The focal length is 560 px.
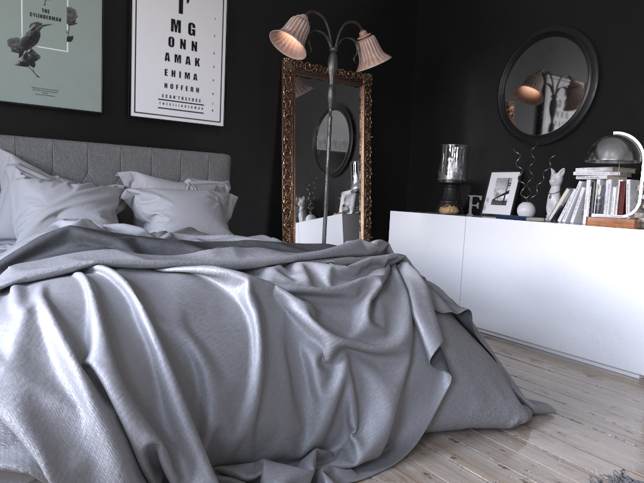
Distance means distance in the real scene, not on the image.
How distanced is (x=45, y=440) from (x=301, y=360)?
0.89m

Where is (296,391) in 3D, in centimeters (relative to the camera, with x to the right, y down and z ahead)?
(-9, 51, 204)

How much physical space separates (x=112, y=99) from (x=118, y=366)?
312cm

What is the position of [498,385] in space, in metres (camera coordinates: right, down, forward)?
(0.78, 0.59, 2.46)

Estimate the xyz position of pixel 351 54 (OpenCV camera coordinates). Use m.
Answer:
(0.29, -1.90, 5.35)

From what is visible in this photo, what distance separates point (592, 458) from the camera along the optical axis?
2.23 m

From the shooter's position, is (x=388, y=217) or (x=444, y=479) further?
(x=388, y=217)

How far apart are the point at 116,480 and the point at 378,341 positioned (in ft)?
3.57

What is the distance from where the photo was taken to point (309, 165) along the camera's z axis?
5112 mm

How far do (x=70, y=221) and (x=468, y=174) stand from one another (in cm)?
354

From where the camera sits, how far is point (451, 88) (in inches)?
211

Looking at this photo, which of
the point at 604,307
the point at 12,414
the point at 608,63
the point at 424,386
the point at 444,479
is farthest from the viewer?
the point at 608,63

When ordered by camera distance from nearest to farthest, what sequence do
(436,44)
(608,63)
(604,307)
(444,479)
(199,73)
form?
(444,479) < (604,307) < (608,63) < (199,73) < (436,44)

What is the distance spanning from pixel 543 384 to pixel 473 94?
298cm

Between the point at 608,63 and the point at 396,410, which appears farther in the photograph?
the point at 608,63

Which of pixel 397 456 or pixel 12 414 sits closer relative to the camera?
pixel 12 414

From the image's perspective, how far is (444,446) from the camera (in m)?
2.27

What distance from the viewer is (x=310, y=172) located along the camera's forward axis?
512 centimetres

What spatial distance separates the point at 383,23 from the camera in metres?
5.50

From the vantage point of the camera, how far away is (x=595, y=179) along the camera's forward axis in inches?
151

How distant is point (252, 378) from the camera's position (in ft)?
6.23

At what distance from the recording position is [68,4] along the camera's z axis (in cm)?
396

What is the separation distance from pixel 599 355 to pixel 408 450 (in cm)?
191
